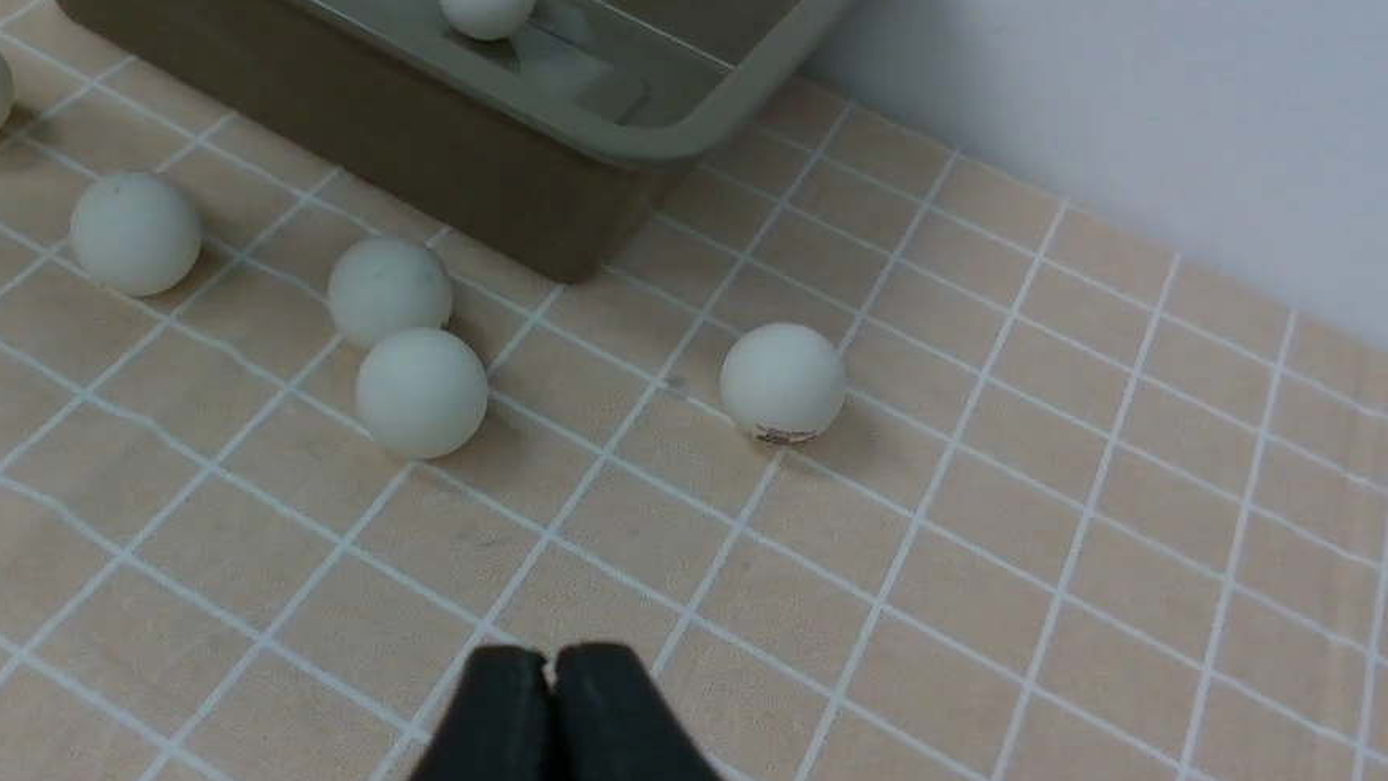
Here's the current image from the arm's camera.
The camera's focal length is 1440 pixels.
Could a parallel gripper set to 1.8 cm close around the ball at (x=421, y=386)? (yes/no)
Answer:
No.
